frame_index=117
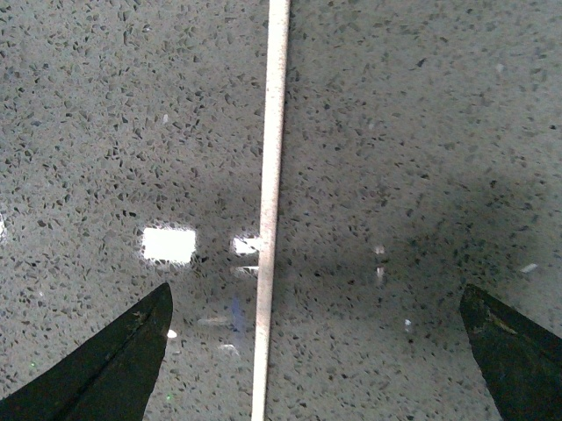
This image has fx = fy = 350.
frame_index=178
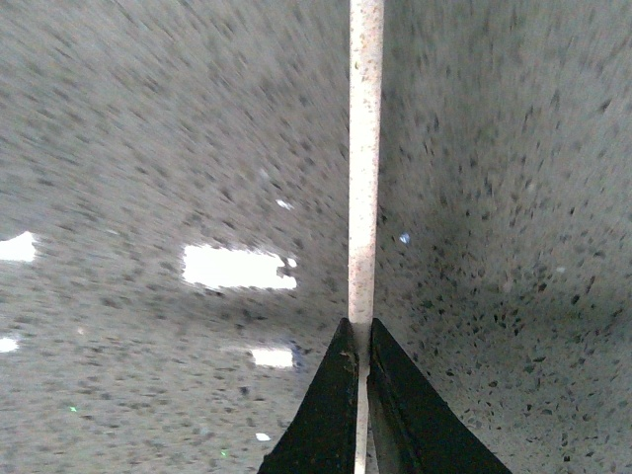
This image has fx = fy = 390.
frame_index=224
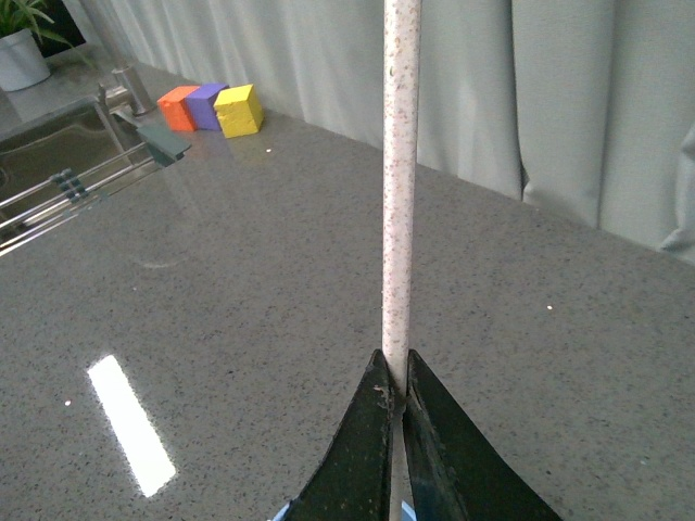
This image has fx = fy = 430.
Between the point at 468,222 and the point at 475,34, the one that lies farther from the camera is the point at 468,222.
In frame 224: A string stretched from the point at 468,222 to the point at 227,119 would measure 18.3 inches.
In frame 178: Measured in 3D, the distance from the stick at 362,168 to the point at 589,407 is 4.3 inches.
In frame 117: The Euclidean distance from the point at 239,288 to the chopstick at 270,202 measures 1.5 inches.
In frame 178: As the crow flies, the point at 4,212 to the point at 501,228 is 6.1 inches.
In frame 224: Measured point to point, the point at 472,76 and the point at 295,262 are 10.4 inches apart.
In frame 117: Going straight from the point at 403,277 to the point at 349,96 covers 2.8 inches.
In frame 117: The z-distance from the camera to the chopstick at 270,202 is 5.2 inches.
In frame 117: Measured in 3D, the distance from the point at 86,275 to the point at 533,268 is 7.0 inches.
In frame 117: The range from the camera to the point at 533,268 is 5.3 inches.
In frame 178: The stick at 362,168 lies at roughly 3.1 inches from the camera.
